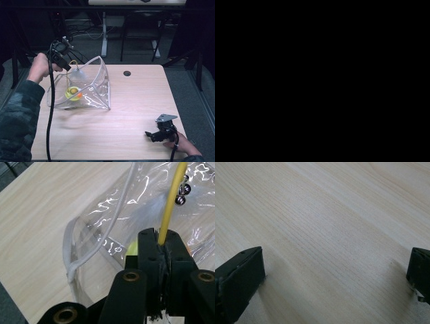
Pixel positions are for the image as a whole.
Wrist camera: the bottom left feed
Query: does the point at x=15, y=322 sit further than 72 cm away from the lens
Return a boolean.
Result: True
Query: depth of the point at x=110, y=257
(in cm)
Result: 36.3 cm.
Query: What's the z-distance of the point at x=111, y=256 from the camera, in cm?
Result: 36.3 cm.
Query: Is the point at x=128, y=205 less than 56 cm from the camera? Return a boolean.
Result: True
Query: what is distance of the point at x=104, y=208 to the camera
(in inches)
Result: 14.7 in.
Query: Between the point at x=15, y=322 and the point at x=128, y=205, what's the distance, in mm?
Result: 1045 mm.
